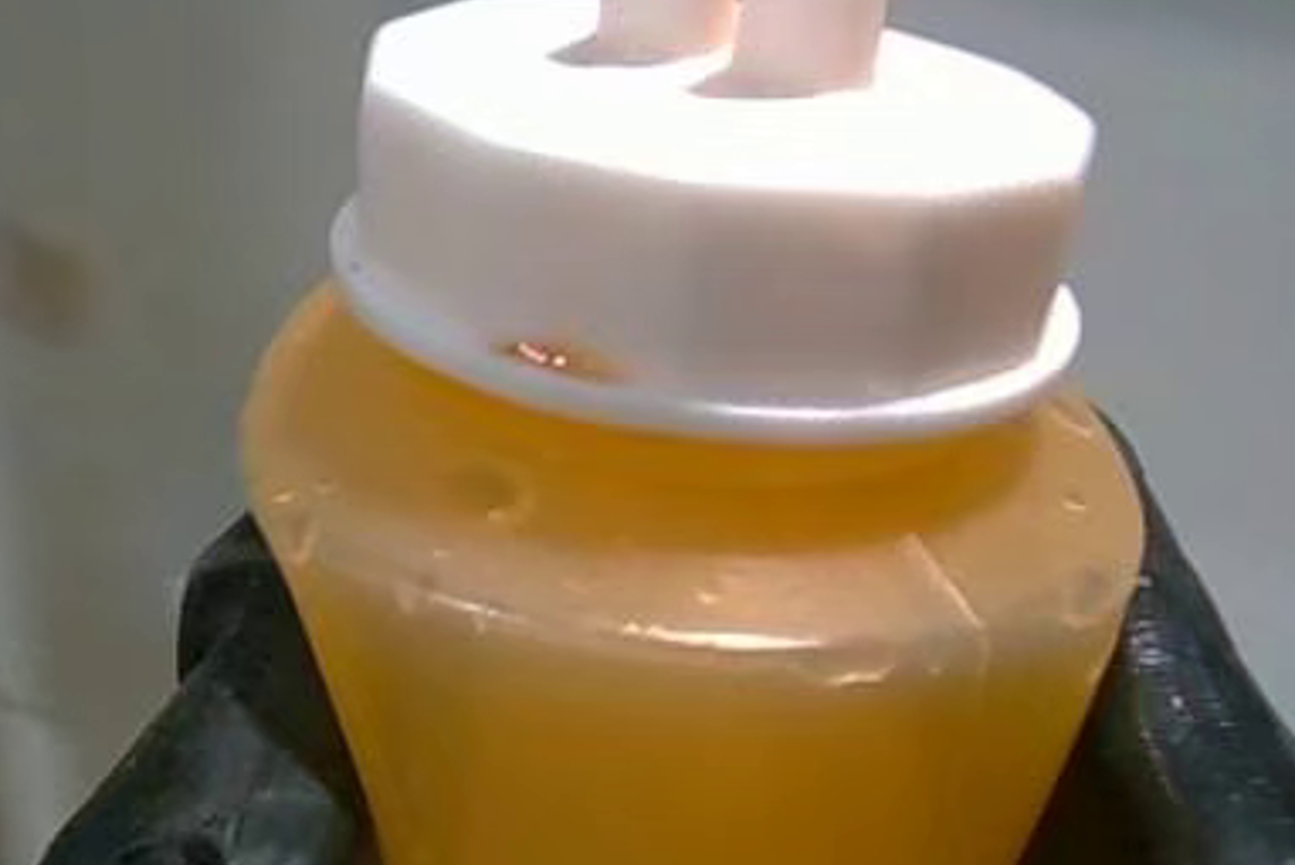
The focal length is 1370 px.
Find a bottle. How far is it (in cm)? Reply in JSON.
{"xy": [700, 510], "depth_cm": 5.8}
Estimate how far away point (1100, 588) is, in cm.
6.3
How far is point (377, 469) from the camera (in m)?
0.062
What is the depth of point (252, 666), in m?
0.064
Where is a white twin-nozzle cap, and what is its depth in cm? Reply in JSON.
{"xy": [683, 198], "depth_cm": 5.4}
